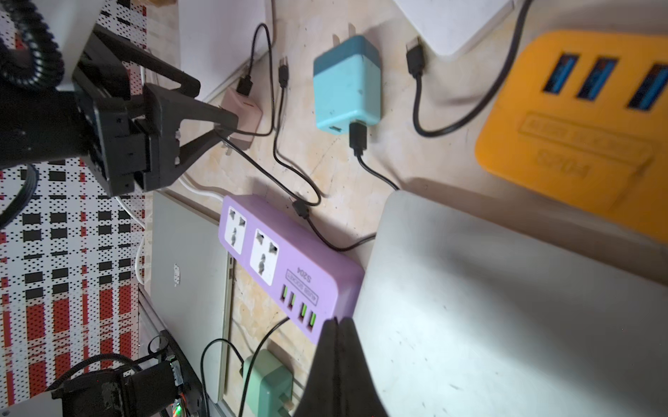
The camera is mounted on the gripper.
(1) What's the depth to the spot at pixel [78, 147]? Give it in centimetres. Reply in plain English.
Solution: The spot at pixel [78, 147] is at a depth of 14.6 cm.
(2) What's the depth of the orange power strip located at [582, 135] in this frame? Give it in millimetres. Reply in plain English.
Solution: In camera coordinates, the orange power strip located at [582, 135] has a depth of 78 mm.
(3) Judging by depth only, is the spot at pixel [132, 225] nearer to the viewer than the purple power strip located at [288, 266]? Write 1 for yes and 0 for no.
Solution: 0
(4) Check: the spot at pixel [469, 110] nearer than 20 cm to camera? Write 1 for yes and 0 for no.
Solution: 1
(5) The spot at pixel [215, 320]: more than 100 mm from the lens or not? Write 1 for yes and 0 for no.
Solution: 1
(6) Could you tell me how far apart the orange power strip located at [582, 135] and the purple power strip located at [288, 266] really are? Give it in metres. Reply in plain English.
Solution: The actual distance between the orange power strip located at [582, 135] and the purple power strip located at [288, 266] is close to 0.166 m.
